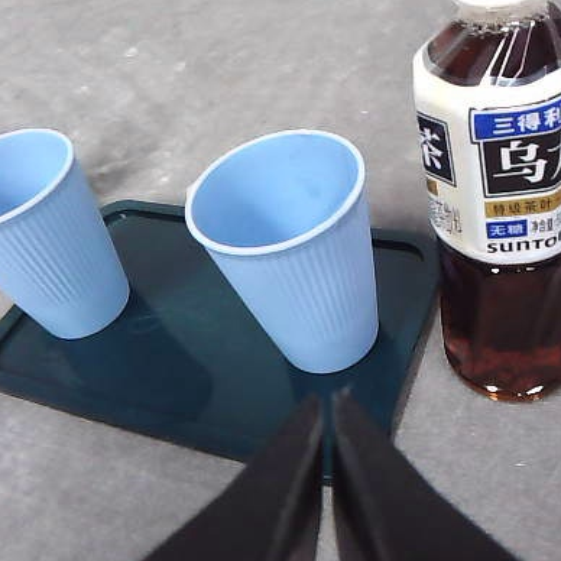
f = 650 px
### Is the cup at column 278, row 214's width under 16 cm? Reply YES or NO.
YES

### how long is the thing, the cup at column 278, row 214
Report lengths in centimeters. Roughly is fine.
12 cm

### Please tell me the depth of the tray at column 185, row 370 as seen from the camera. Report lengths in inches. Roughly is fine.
14 in

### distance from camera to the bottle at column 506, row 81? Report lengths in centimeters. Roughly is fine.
20 cm

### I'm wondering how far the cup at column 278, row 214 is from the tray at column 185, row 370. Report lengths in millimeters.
105 mm

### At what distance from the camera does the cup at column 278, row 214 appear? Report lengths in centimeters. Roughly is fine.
33 cm

